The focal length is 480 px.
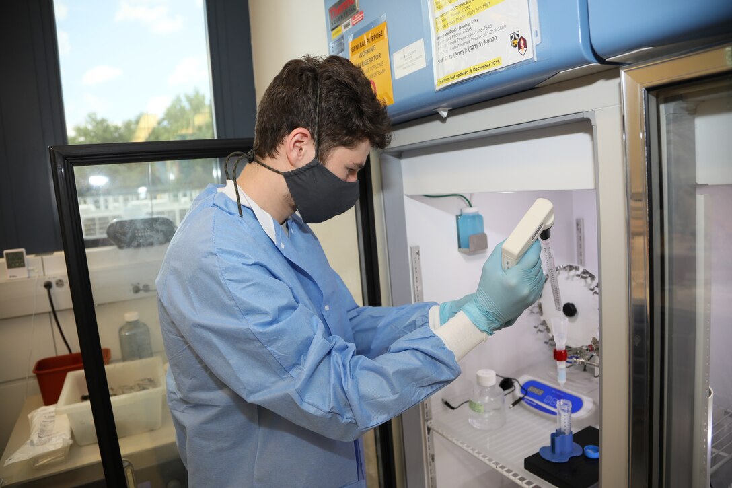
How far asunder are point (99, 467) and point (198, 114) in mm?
1538

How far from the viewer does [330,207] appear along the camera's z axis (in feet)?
3.49

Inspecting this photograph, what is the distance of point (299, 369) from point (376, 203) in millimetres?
724

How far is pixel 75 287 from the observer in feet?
3.68

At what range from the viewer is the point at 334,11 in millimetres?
1262

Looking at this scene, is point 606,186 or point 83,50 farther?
point 83,50

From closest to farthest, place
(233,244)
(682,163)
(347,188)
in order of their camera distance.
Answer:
(682,163) < (233,244) < (347,188)

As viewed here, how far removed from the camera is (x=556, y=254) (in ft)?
5.53

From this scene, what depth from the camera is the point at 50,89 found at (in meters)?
1.97

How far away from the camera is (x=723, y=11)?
21.9 inches

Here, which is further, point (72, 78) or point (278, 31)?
point (72, 78)

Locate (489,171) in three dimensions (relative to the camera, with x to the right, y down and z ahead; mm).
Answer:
(273, -159, 1055)

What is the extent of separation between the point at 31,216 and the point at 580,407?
2.20 meters

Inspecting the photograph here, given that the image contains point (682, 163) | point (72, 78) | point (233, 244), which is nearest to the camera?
point (682, 163)

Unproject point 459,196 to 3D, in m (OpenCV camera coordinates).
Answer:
(0.31, -0.16, 1.56)

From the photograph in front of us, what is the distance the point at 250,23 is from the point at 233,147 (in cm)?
129

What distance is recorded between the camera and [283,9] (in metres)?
1.64

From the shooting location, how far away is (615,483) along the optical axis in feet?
2.70

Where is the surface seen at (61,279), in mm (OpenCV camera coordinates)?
(-1261, 145, 1977)

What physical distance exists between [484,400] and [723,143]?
1.04 meters

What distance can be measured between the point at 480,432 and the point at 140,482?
1.01 m

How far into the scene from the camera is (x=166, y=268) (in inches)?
36.9

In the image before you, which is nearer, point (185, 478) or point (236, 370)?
point (236, 370)
